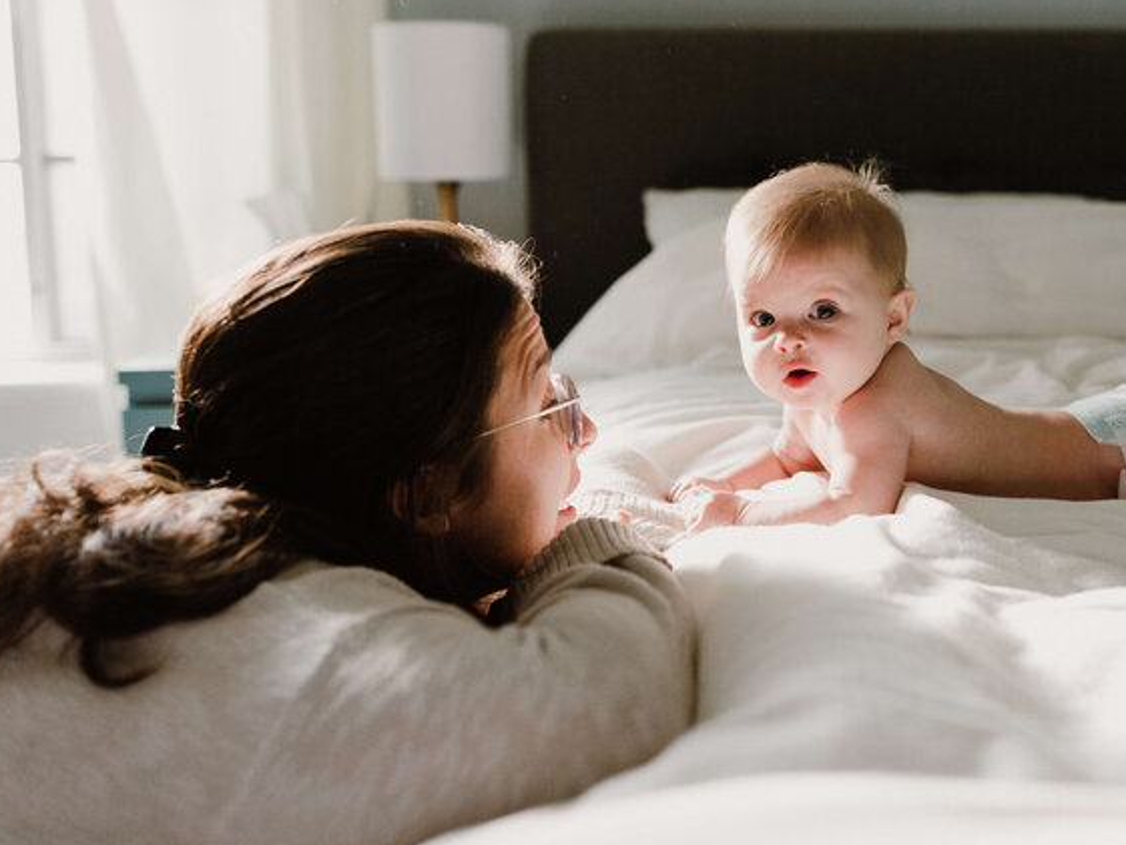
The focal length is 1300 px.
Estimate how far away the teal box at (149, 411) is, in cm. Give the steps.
Edge pixels: (132, 369), (136, 453)
True span ≈ 15.4 cm
Apparent span = sqrt((136 - 132)^2 + (453 - 369)^2) = 84 px
Depth = focal length * true span / apparent span = 1300 * 15.4 / 84 = 238.3 cm
